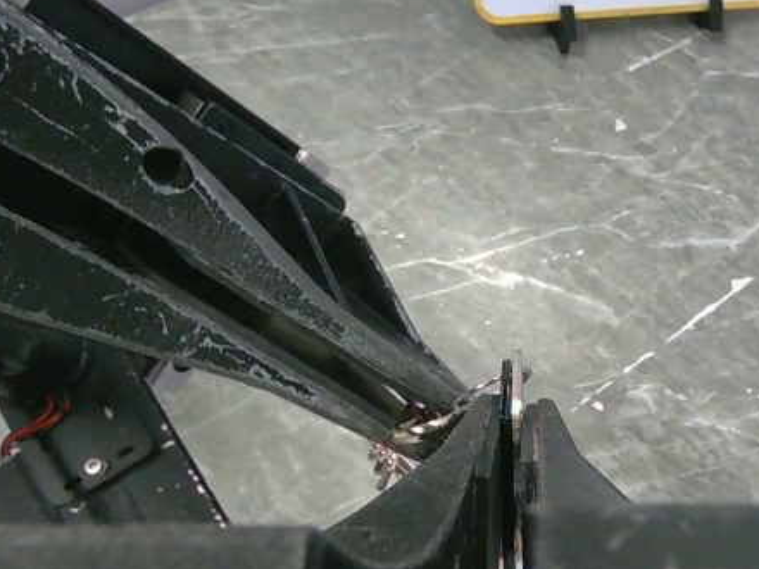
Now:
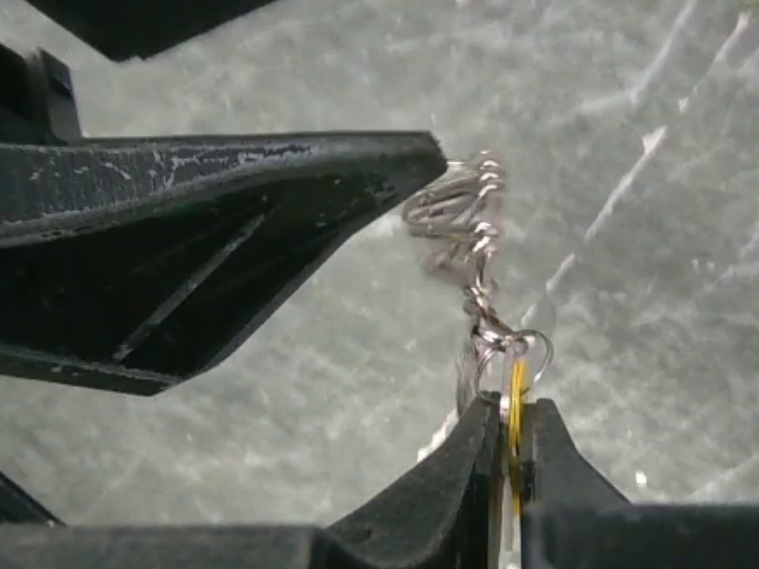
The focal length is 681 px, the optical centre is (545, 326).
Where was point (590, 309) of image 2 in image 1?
[655, 400]
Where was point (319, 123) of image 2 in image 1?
[483, 186]
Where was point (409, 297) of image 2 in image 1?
[512, 342]
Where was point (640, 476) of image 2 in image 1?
hidden
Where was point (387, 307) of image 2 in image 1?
[492, 344]
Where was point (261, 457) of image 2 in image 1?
hidden
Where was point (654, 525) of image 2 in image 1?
on the gripper
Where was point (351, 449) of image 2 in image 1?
hidden
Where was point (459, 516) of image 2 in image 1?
on the gripper
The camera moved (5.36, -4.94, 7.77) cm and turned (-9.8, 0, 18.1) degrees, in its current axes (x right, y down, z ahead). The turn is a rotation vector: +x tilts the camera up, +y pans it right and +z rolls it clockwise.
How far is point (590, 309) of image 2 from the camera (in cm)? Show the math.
Match in image 1: (655, 400)
Lens distortion: small
With the camera's turn undone = (655, 400) rotated by (9.8, 0, -18.1) degrees = (654, 247)
Disparity in x = 654 - 590 = 64 px
Pixels from centre = 654 - 545 = 109 px
Depth = (focal length · move right - pixels from centre · move ahead) / disparity = (681 · 5.36 - 109 · 7.77) / 64 = (3650.16 - 846.93) / 64 = 2803.23 / 64 = 43.8 cm
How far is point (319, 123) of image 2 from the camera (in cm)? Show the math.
Match in image 1: (483, 186)
Lens distortion: small
With the camera's turn undone = (483, 186) rotated by (9.8, 0, -18.1) degrees = (419, 89)
Disparity in x = 419 - 319 = 100 px
Pixels from centre = 419 - 545 = -126 px
Depth = (focal length · move right - pixels from centre · move ahead) / disparity = (681 · 5.36 - (-126) · 7.77) / 100 = (3650.16 - (-979.02)) / 100 = 4629.18 / 100 = 46.3 cm
